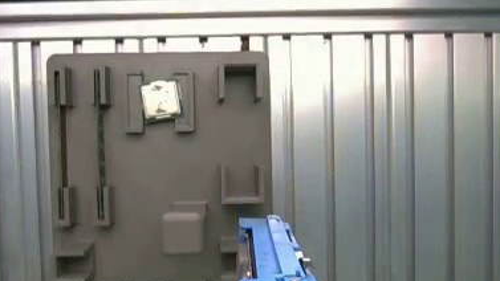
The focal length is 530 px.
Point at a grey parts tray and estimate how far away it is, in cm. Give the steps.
Pixel: (158, 135)
Endpoints: (157, 54), (164, 279)
Size in pixels = sqrt((164 - 157)^2 + (279 - 54)^2) = 225 px
Real size ≈ 21.3 cm
Distance from the camera = focal length * real size / size in pixels = 530 * 21.3 / 225 = 50.2 cm
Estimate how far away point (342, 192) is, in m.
0.51
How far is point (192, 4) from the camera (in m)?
0.50
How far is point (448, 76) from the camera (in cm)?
51.1
